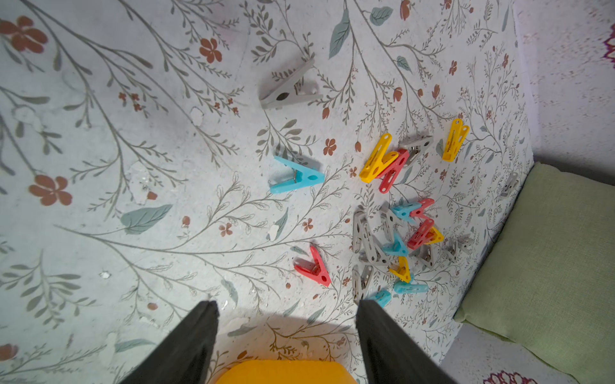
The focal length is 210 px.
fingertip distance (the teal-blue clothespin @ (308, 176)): 4.8 inches.
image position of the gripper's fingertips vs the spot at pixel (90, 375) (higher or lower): Higher.
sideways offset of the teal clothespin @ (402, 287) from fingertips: 7.0 inches right.
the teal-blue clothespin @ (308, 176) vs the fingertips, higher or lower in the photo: Higher.
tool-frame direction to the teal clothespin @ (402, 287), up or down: Down.
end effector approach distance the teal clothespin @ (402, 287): 7.1 inches.
